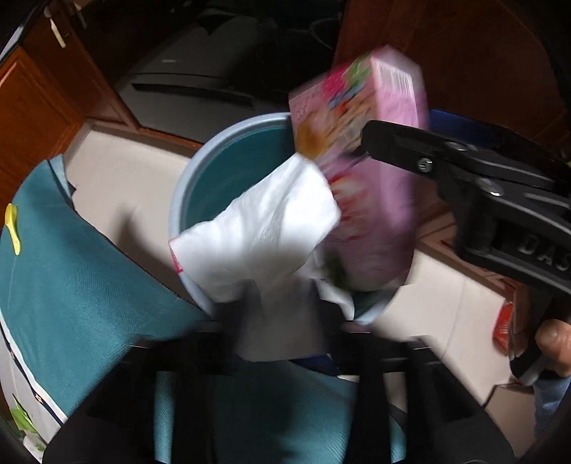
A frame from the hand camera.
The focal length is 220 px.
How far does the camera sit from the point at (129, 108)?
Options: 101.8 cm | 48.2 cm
48.2 cm
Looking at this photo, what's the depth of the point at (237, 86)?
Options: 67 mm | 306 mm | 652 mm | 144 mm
306 mm
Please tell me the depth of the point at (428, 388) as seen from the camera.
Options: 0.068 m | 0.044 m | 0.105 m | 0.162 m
0.044 m
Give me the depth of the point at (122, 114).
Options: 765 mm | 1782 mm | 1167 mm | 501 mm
501 mm
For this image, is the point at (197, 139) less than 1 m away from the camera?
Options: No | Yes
Yes
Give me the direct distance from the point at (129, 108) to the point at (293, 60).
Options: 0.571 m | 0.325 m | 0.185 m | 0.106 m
0.571 m
